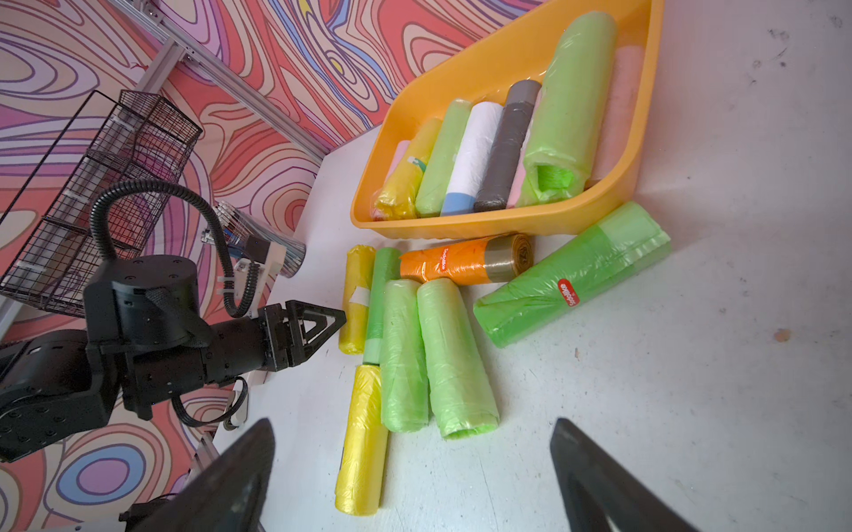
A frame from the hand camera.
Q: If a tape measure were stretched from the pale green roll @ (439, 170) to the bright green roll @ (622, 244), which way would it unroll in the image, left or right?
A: right
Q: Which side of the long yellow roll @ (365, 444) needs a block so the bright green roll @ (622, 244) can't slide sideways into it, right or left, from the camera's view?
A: right
